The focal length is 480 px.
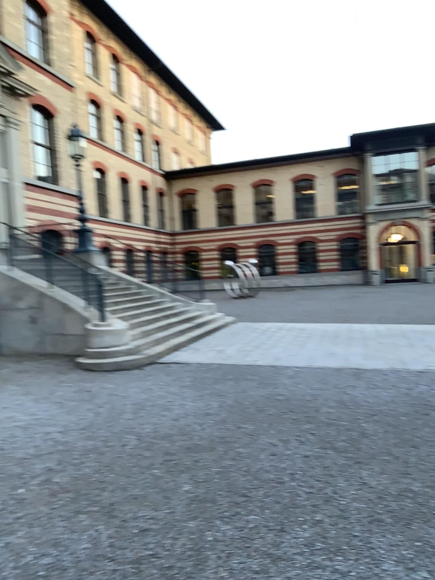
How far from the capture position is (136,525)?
3.03m

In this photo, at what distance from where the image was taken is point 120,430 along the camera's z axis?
483cm

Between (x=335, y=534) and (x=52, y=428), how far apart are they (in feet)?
10.4

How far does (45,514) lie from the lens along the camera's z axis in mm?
3182

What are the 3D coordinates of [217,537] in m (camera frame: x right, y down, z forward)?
(0.01, 1.51, 2.88)

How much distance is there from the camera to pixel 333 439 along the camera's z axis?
14.5ft

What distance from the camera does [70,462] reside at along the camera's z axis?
4.07 metres

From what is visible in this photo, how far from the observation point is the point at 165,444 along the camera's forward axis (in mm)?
4422

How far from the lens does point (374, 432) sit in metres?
4.54

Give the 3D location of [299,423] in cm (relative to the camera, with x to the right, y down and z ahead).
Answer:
(83, 141, 488)

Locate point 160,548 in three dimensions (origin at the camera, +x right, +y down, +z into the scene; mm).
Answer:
(-321, 1523, 2785)

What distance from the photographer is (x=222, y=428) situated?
482cm

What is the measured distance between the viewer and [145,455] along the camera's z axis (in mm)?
4164

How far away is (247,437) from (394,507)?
5.41 ft
